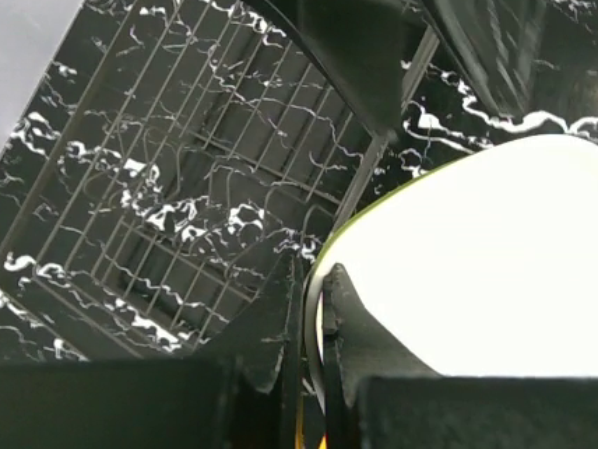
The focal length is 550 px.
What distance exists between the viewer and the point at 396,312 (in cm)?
13.2

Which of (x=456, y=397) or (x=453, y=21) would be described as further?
(x=453, y=21)

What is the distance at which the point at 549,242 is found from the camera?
13.8 centimetres

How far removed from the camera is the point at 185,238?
53.5cm

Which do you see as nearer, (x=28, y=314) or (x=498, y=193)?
(x=498, y=193)

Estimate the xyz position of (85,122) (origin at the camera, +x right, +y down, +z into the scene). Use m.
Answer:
(-0.235, -0.113, 0.607)

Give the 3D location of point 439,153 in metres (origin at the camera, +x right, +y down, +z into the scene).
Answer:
(0.121, -0.062, 0.462)

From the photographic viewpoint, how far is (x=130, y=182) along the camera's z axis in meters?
0.569

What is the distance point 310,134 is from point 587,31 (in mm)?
254

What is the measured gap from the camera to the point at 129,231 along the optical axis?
0.559 meters

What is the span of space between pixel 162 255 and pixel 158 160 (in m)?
0.099

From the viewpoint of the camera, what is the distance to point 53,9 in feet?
2.039

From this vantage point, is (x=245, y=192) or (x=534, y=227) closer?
(x=534, y=227)

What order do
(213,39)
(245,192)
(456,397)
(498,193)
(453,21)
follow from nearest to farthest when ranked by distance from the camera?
1. (456,397)
2. (498,193)
3. (453,21)
4. (245,192)
5. (213,39)

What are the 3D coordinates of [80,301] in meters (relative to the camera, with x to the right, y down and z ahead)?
(-0.221, 0.077, 0.565)

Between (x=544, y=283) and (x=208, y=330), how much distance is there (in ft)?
1.328

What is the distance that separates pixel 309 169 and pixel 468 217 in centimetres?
37.4

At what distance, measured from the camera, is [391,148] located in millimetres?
477

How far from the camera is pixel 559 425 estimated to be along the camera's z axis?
0.033m

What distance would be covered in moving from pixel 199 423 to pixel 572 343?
0.452 feet

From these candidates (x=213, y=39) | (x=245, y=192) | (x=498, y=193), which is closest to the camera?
(x=498, y=193)

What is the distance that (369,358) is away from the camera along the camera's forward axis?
81 mm
